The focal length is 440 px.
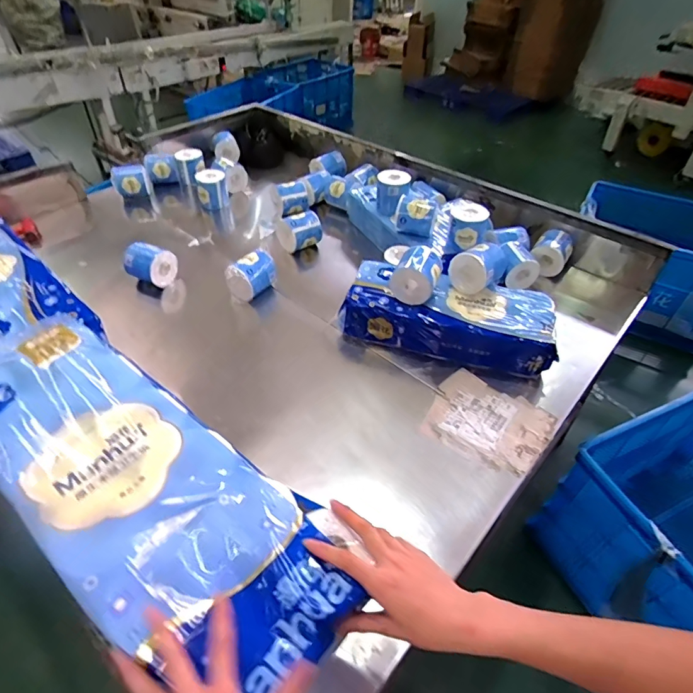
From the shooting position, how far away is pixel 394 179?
133.8cm

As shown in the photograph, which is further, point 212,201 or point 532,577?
point 212,201

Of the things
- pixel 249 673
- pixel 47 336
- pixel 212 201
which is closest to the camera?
pixel 249 673

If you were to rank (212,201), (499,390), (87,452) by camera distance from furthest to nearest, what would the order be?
(212,201), (499,390), (87,452)

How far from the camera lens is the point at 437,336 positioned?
1058 millimetres

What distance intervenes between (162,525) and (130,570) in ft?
0.163

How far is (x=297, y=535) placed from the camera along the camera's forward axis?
1.524 feet

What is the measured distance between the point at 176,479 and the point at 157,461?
0.034m

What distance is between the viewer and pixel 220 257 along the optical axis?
1500 millimetres

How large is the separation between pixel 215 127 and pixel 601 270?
1552mm

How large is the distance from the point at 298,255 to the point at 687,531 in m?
1.538

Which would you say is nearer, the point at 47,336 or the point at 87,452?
the point at 87,452

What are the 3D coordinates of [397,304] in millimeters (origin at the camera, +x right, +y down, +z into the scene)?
(126, -103, 1085)

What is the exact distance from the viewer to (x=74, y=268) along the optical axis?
5.340ft

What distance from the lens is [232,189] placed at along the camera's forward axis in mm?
1652

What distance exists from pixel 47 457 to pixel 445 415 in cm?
72.7

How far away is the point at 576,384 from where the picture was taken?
1.035 meters

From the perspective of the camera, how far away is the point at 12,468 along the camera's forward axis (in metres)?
0.509

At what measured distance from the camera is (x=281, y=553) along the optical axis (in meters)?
0.451

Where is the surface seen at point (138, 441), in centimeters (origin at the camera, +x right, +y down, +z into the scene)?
(-25.5, 11.6, 53.9)

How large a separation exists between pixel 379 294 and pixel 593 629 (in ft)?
2.711

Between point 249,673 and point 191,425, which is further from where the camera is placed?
point 191,425

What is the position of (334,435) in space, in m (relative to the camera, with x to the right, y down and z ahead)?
(-0.025, 0.187, 0.926)
